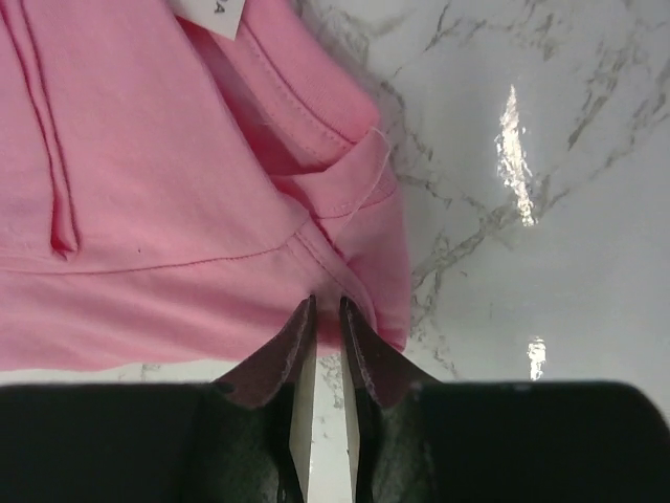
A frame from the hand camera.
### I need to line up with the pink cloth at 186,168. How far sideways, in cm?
left 4.6

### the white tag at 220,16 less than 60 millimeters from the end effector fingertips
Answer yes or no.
No

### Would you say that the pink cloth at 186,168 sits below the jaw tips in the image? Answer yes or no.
No

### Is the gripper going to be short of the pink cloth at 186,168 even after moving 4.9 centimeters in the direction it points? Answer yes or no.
No

